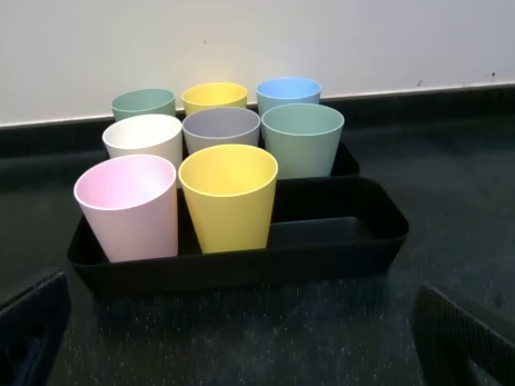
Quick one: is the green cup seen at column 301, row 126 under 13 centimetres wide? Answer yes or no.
yes
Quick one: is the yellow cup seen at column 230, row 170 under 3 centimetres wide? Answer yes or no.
no
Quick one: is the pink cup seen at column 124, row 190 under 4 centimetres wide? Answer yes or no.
no
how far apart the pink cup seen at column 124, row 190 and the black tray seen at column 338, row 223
19.7 centimetres
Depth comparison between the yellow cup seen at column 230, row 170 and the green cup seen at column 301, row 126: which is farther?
the green cup
